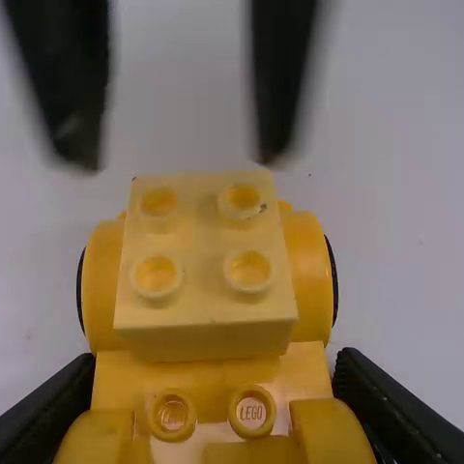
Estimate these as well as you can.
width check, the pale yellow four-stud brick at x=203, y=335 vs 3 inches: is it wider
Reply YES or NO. NO
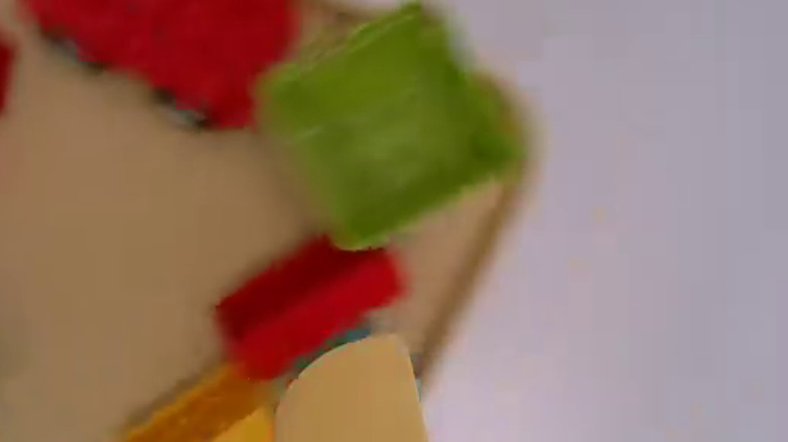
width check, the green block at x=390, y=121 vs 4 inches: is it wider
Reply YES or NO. NO
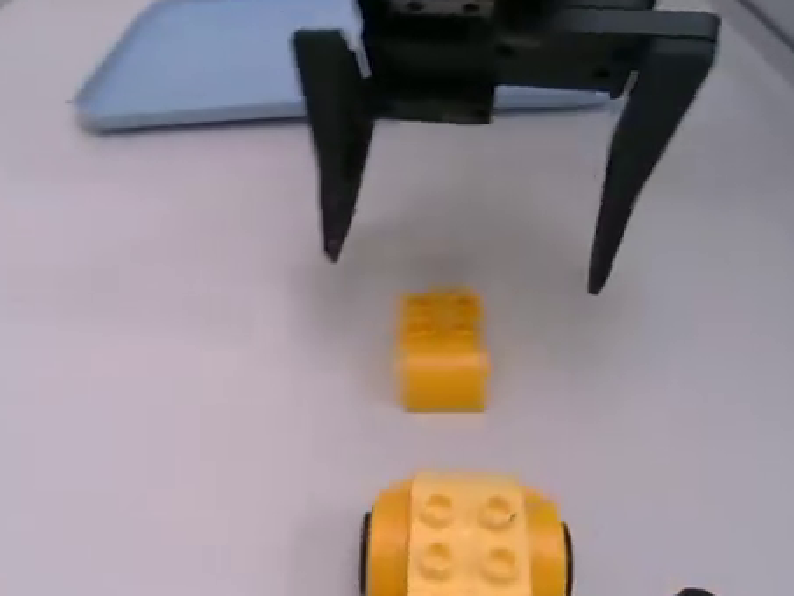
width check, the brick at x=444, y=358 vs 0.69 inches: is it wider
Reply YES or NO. YES
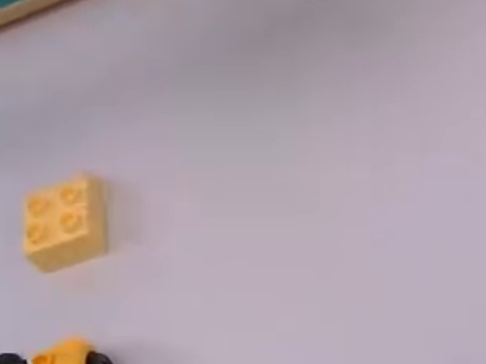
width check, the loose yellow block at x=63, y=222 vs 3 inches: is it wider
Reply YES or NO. NO
